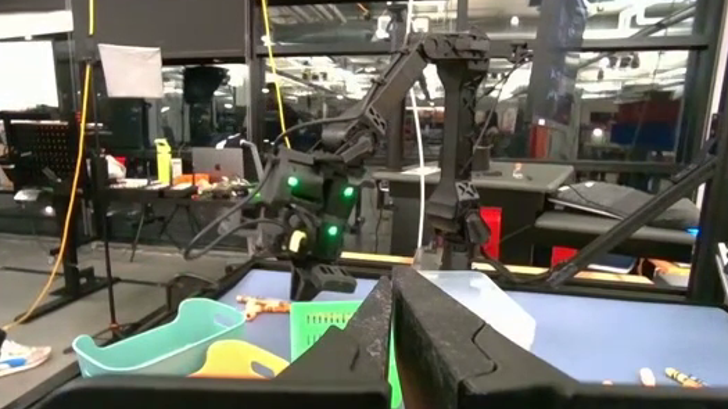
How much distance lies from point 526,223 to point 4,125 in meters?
2.45

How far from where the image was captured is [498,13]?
3414mm

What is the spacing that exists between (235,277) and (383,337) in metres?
0.71

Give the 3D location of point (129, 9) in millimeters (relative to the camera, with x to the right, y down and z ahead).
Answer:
(-1751, -1459, 3256)

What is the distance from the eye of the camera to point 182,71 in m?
3.40

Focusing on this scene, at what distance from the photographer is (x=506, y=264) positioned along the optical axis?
111.2 centimetres

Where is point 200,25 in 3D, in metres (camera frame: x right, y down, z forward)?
(-1.211, -1.320, 3.258)

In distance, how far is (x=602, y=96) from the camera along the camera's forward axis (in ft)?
11.33

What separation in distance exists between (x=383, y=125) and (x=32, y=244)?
4105mm

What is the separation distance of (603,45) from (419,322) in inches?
154.31

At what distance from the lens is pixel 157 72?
3.23 metres

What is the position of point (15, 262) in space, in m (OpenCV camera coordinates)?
(-2.608, 0.436, 3.188)

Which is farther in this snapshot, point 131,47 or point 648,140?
point 648,140

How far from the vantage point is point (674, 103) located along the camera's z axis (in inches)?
133.01

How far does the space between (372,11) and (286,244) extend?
3.12 meters

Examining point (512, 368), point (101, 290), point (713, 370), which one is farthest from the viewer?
point (101, 290)

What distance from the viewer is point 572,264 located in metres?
0.72

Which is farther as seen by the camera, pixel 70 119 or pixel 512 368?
pixel 70 119

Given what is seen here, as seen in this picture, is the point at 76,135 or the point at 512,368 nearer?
the point at 512,368

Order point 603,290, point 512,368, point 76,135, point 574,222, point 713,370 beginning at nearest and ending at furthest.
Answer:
1. point 512,368
2. point 713,370
3. point 603,290
4. point 574,222
5. point 76,135

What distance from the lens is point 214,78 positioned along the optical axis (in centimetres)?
339.5

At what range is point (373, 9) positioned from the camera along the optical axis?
10.927ft

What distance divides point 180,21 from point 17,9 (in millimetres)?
1294
